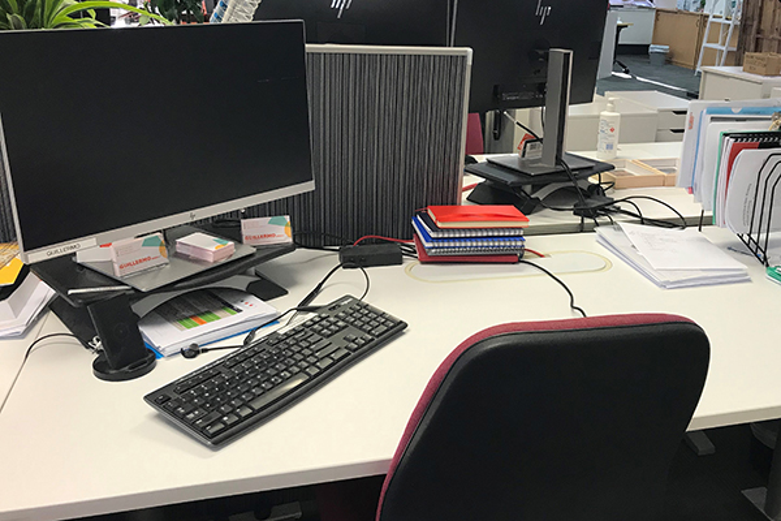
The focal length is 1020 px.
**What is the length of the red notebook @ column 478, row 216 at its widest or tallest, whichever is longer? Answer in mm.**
around 193 mm

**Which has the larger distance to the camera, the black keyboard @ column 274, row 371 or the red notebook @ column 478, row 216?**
the red notebook

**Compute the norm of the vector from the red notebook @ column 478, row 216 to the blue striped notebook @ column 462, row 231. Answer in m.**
around 0.050 m

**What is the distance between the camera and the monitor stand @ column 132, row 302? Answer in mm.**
around 1645 mm

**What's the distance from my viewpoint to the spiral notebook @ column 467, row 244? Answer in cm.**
around 196.3 cm

